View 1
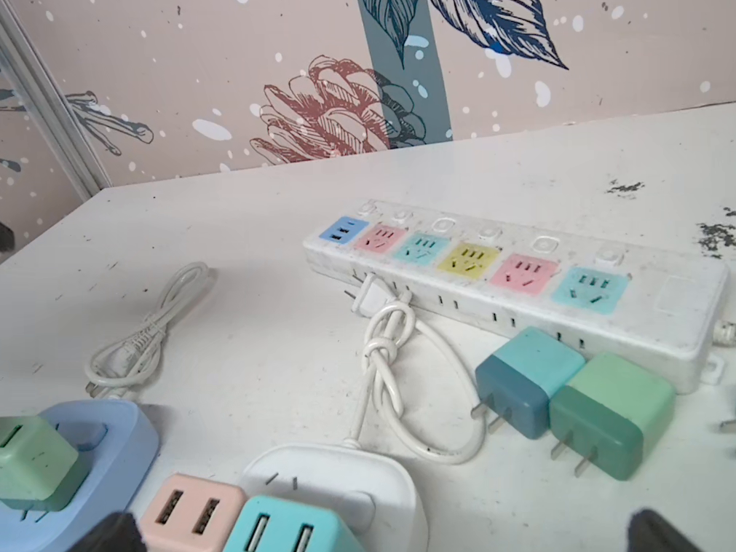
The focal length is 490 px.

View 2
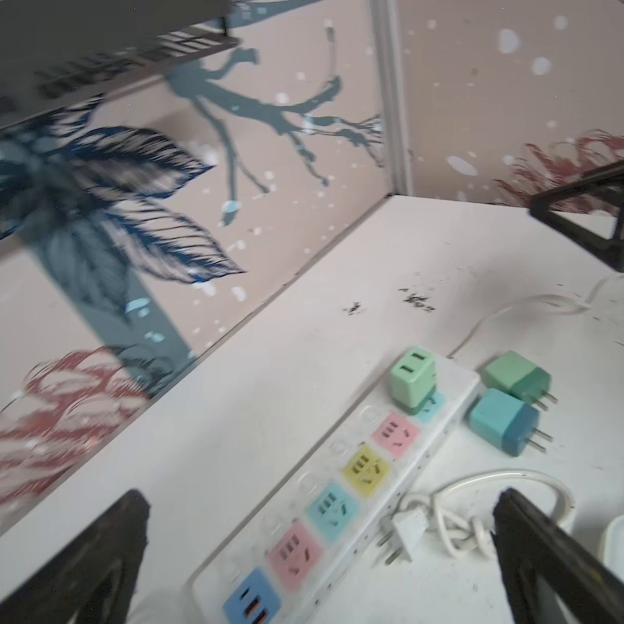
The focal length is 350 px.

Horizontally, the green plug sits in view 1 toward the left.
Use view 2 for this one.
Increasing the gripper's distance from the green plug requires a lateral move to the left.
